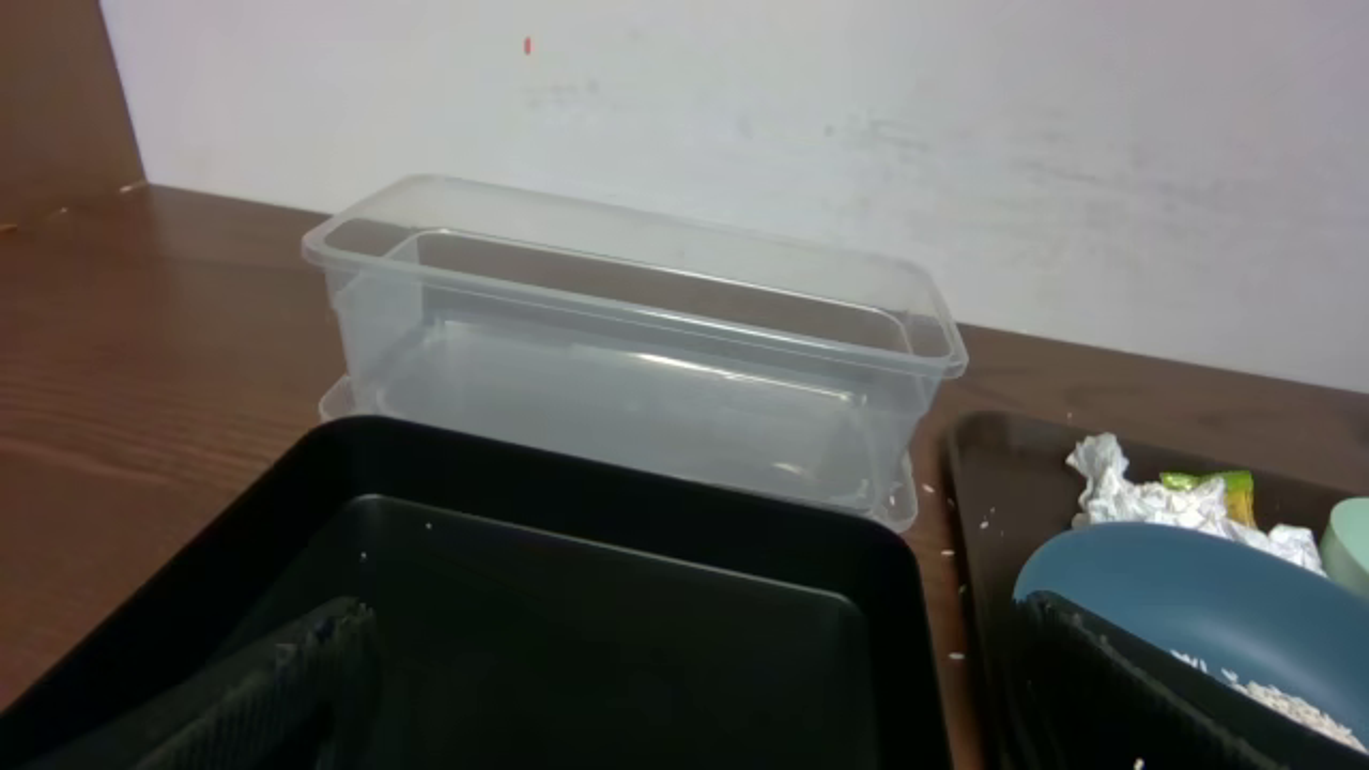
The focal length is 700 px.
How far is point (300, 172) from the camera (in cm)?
59.2
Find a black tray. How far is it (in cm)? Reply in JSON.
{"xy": [638, 621], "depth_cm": 29.5}
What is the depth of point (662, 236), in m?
0.432
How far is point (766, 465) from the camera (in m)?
0.370
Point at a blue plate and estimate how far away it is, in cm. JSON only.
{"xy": [1213, 599], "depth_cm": 31.5}
